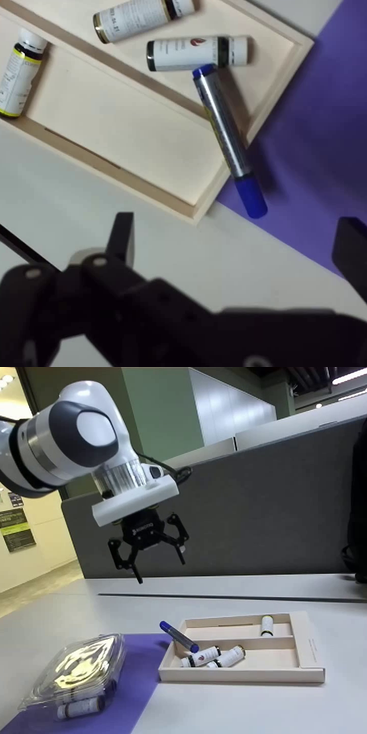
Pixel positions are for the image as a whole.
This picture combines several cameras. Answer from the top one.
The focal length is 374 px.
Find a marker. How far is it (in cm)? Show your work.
Location: (223, 128)
Endpoints: (201, 67), (259, 217)
Size in the image = sqrt((259 - 201)**2 + (217 - 67)**2) = 161 px
Physical size ~ 12.9 cm
Depth = focal length * physical size / size in the image = 374 * 12.9 / 161 = 30.0 cm
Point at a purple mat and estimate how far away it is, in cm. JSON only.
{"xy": [308, 133], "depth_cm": 32.3}
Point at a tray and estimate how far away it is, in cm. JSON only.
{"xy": [113, 112], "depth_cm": 33.9}
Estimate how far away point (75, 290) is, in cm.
11.1
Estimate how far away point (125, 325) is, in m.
0.096
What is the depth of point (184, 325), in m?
0.082
